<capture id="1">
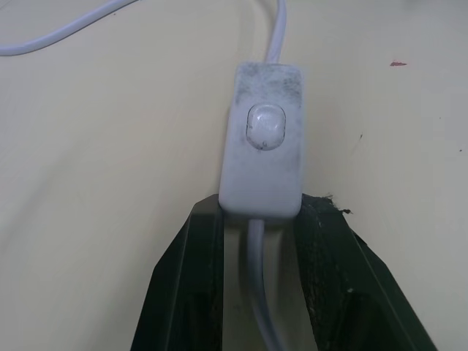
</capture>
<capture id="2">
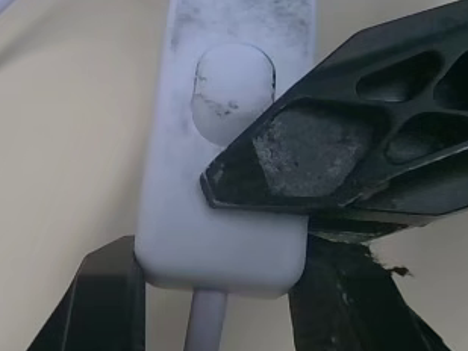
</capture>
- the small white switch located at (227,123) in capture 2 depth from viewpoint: 9 centimeters
